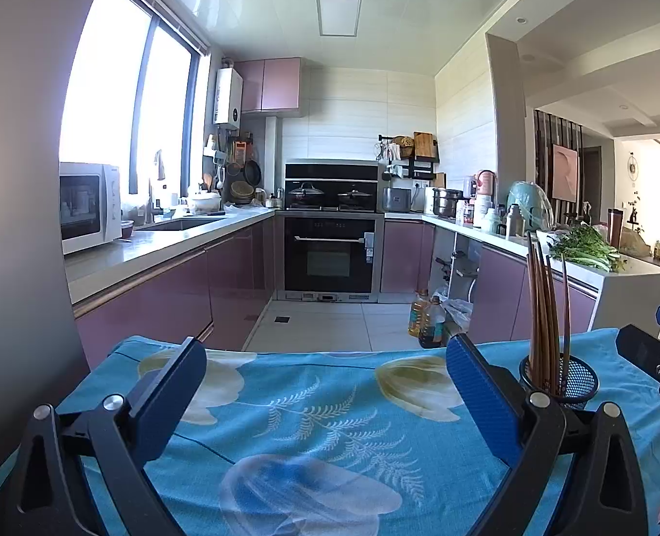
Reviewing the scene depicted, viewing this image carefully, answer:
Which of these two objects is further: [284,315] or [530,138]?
[530,138]

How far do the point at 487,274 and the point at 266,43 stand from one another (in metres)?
2.441

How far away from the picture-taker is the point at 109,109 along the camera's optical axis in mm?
1080

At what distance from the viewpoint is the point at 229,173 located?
255.8 centimetres

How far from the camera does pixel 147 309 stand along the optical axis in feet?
2.238

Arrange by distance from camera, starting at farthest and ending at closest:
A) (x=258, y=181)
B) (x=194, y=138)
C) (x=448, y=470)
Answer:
(x=258, y=181), (x=194, y=138), (x=448, y=470)

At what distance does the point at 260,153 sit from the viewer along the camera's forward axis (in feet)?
9.027

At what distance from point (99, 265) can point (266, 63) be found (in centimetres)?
262.3

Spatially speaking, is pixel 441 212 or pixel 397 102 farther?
pixel 397 102

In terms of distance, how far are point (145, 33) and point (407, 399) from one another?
2153mm

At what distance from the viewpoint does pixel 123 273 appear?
581 mm

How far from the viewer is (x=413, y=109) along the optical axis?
8.724 ft

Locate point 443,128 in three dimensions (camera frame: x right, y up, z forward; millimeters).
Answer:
(1106, 1332, 2506)

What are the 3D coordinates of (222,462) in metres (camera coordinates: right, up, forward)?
(-0.099, -0.184, 0.223)

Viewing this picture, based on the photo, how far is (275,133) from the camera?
2678mm

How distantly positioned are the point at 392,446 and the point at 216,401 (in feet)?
0.662

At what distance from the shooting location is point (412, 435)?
27.3cm

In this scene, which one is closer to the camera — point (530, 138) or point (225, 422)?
point (225, 422)

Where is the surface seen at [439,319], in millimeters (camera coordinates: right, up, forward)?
(700, -337, 1815)

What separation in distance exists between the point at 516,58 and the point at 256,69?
7.466 ft

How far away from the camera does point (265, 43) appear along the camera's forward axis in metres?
1.992

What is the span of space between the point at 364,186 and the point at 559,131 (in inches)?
108.56

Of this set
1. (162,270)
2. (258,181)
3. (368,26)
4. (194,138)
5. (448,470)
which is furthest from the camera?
(258,181)
